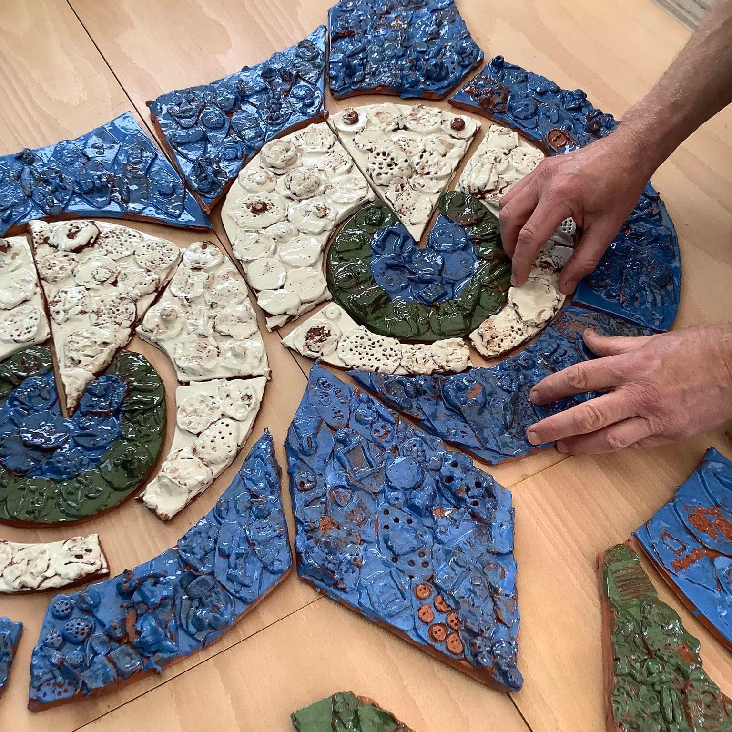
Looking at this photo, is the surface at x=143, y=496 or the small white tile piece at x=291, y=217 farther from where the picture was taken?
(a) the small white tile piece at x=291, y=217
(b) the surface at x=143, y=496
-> a
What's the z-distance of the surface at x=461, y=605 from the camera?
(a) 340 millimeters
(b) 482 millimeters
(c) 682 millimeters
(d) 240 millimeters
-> c
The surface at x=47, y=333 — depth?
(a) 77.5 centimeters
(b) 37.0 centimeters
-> a
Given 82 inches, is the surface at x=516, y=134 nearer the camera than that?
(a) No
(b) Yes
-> b
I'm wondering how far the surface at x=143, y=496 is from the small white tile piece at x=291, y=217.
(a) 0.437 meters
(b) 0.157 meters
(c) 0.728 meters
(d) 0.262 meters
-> d
